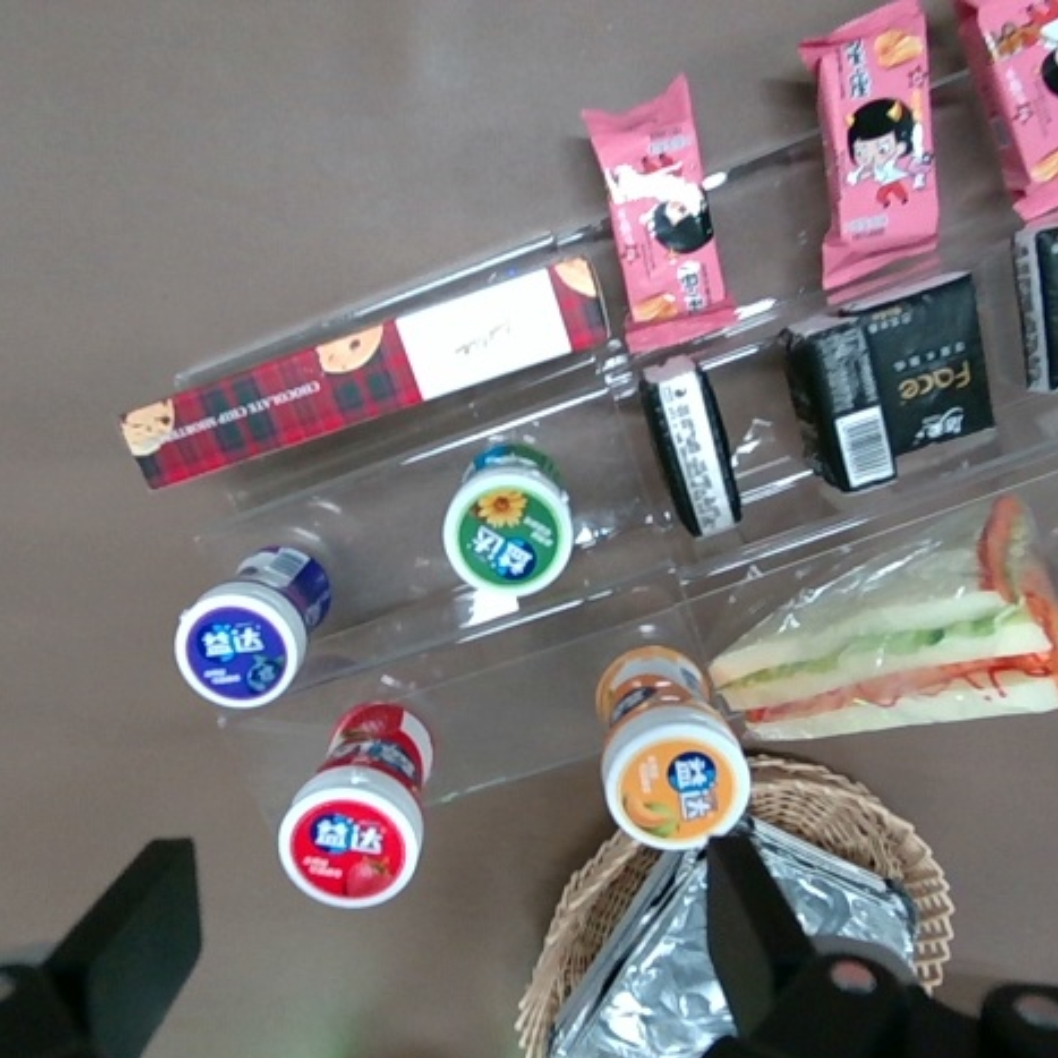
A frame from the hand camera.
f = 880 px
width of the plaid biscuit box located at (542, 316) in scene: 1.5 inches
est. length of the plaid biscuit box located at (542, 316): 9.2 inches
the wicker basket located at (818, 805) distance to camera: 20.9 inches
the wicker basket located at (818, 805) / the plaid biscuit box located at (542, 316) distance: 13.5 inches
